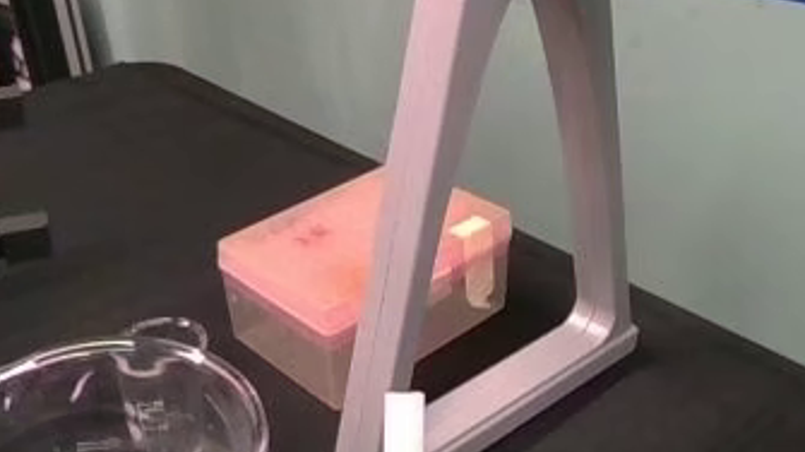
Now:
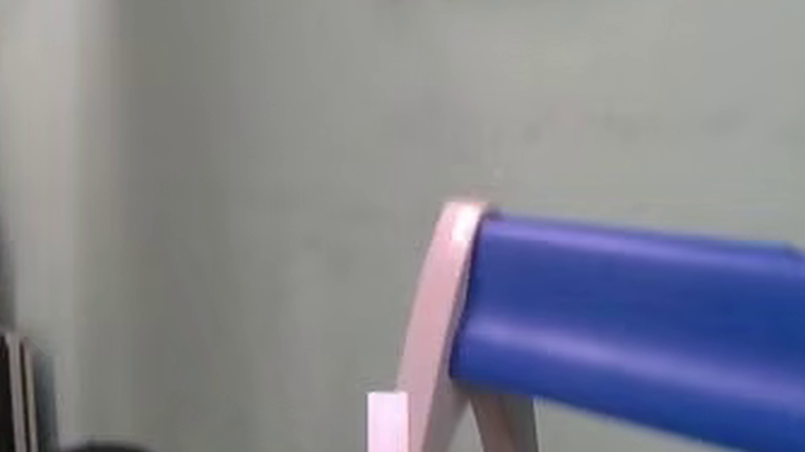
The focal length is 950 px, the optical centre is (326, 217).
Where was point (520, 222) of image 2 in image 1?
out of view
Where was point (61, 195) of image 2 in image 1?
out of view
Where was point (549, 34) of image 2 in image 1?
out of view
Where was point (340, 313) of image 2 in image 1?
out of view
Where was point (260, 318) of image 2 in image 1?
out of view
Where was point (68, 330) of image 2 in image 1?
out of view
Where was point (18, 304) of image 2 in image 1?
out of view
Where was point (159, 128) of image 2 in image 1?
out of view
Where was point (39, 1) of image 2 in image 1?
out of view
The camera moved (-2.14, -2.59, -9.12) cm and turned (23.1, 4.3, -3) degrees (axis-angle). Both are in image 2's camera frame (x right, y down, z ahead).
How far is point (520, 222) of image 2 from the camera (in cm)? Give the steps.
Same point in image 1: out of view, so can't triangulate
Depth ≈ 38.5 cm
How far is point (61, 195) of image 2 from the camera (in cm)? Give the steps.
Same point in image 1: out of view, so can't triangulate
Depth ≈ 160.7 cm
